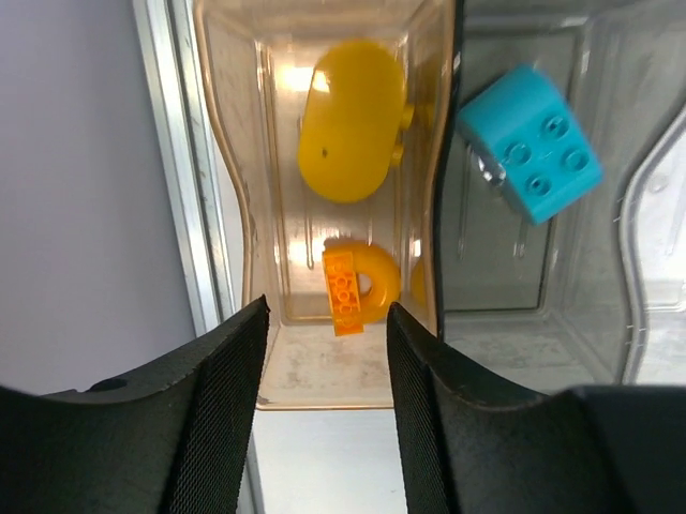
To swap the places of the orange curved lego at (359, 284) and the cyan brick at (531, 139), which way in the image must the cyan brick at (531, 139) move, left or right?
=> Left.
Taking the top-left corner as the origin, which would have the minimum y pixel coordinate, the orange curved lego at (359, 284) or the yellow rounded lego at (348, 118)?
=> The yellow rounded lego.
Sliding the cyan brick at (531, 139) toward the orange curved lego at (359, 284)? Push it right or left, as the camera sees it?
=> Left.
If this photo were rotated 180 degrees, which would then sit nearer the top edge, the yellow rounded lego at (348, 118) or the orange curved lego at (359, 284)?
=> The orange curved lego.
